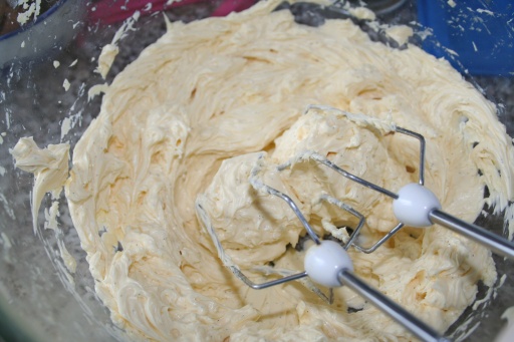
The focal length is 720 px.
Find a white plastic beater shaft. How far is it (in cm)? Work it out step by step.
Pixel: (415, 205)
Edge pixels: (394, 212), (437, 198)
Apparent size = sqrt((437 - 394)**2 + (212 - 198)**2) = 45 px
Actual size ~ 1.8 cm
Depth = focal length * actual size / apparent size = 720 * 1.8 / 45 = 28.8 cm
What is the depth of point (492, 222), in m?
0.343
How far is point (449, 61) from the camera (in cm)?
37.5
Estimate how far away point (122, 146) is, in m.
0.361
